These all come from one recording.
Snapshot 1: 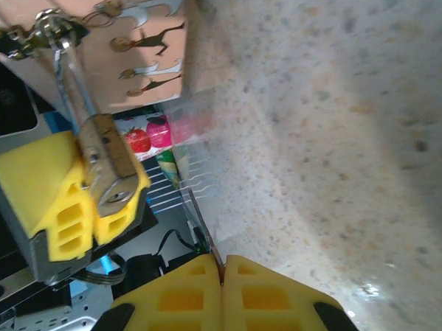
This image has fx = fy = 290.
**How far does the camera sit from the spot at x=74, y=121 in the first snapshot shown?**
112 millimetres

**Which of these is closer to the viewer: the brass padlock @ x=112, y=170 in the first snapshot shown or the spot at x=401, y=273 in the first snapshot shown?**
the spot at x=401, y=273 in the first snapshot shown

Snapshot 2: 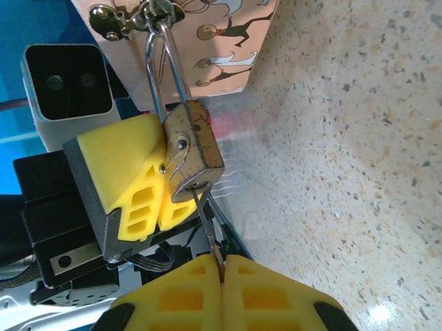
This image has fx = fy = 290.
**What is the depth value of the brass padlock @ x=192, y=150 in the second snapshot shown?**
93 millimetres

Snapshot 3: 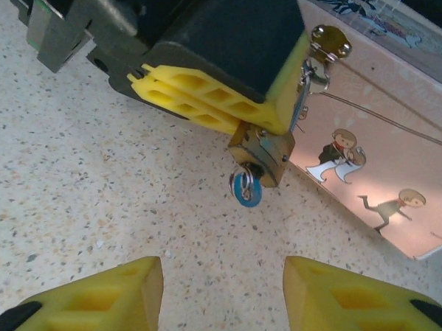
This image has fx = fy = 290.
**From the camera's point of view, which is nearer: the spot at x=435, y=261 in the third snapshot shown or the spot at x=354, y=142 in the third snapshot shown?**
the spot at x=354, y=142 in the third snapshot shown

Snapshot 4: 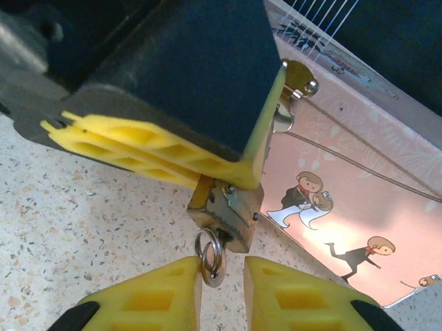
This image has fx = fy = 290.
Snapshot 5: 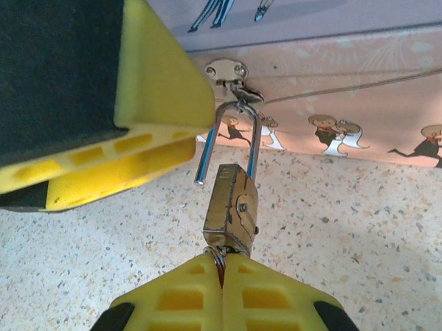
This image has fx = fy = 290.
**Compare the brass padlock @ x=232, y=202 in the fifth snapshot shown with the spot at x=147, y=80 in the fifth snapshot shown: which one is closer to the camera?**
the spot at x=147, y=80 in the fifth snapshot shown

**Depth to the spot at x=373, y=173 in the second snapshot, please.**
110 millimetres

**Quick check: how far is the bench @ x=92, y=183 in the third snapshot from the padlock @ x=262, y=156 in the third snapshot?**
129 millimetres

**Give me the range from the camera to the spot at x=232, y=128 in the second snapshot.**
326 millimetres

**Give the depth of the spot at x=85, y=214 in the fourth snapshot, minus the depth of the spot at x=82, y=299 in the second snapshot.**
-76 millimetres

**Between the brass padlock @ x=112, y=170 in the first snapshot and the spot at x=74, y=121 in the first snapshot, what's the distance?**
36 millimetres

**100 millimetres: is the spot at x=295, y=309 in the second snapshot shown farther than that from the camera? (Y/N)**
N

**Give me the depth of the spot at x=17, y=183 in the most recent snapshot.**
64 millimetres

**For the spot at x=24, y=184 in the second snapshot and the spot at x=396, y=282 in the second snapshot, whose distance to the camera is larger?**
the spot at x=24, y=184 in the second snapshot

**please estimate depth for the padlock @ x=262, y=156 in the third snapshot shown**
119 millimetres

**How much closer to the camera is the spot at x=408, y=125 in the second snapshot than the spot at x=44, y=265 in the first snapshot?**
32 millimetres

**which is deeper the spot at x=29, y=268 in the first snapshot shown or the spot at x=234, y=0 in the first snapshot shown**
the spot at x=29, y=268 in the first snapshot shown

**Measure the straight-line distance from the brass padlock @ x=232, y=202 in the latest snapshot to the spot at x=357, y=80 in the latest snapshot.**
69 millimetres

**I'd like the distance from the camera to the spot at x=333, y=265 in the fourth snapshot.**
175 millimetres

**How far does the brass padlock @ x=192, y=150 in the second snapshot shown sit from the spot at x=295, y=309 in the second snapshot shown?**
53 millimetres

